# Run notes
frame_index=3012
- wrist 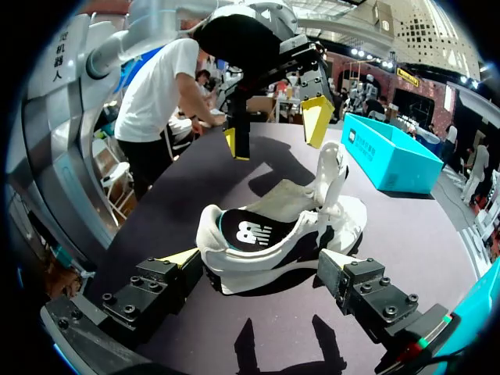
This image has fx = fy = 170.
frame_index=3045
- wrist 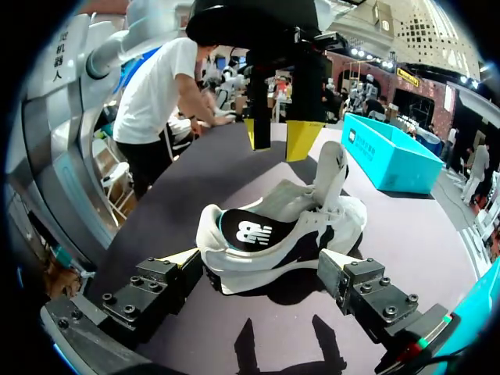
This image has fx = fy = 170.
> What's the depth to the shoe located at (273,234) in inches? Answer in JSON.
{"estimate_in": 8}
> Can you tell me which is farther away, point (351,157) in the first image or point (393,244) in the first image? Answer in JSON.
{"estimate": "point (351,157) in the first image"}
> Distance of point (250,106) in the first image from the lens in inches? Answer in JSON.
{"estimate_in": 96}
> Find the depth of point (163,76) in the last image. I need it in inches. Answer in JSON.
{"estimate_in": 19}
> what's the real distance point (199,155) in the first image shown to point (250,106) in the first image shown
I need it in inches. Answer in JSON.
{"estimate_in": 90}
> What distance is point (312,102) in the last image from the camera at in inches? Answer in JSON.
{"estimate_in": 4}
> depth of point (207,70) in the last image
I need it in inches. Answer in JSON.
{"estimate_in": 129}
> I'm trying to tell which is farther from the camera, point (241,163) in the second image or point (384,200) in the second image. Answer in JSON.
{"estimate": "point (241,163) in the second image"}
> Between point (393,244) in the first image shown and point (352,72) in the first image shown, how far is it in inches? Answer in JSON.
{"estimate_in": 266}
